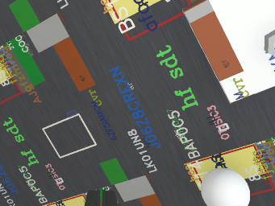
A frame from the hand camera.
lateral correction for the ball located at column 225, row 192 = right
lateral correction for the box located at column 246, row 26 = right
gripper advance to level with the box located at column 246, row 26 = 10.9 centimeters
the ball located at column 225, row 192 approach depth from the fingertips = 10.2 centimeters
